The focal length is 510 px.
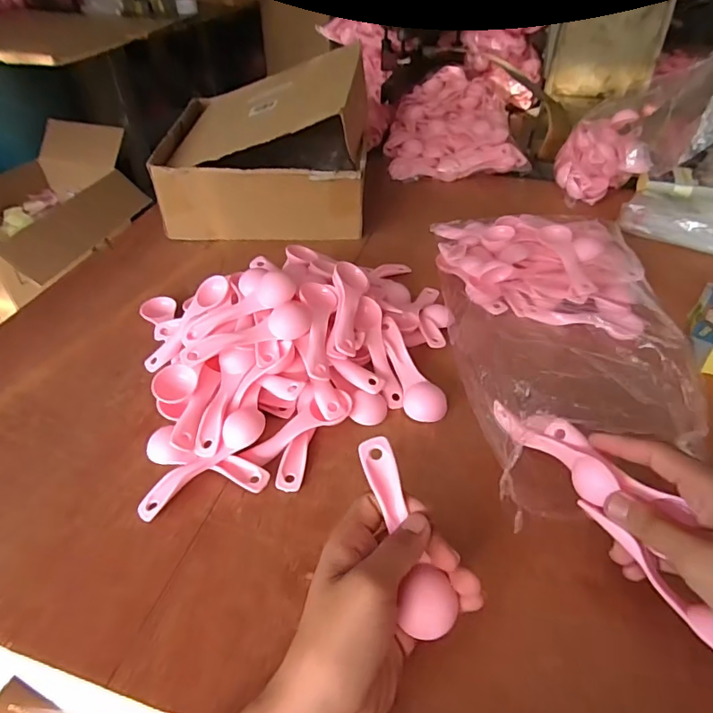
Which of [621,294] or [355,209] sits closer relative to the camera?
[621,294]

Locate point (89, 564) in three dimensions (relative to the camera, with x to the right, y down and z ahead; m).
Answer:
(-0.181, 0.141, 0.345)

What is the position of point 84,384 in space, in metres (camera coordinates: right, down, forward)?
(-0.257, 0.027, 0.482)

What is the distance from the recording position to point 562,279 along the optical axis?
1.775 feet

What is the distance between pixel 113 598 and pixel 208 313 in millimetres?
246

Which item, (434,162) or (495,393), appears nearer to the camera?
(495,393)

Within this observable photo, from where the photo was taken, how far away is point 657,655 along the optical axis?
0.296 meters

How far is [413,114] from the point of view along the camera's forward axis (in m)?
0.924

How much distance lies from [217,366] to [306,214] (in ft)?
0.970

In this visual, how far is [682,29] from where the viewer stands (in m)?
1.490

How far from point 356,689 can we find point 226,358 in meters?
0.280

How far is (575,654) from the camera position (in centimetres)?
30.4

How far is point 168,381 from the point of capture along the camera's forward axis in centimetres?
42.2

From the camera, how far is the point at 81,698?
0.949 m

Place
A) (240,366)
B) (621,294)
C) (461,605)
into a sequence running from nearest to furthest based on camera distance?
(461,605)
(240,366)
(621,294)

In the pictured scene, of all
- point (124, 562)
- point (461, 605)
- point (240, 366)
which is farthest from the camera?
point (240, 366)

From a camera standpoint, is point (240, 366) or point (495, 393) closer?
point (495, 393)

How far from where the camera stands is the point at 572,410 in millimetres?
329

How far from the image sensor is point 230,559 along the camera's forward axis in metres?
0.347

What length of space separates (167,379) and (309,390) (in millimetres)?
118

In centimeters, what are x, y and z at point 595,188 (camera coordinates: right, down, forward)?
(34.1, -24.0, 72.9)

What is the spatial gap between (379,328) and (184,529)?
0.774 feet

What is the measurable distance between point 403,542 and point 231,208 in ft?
1.659
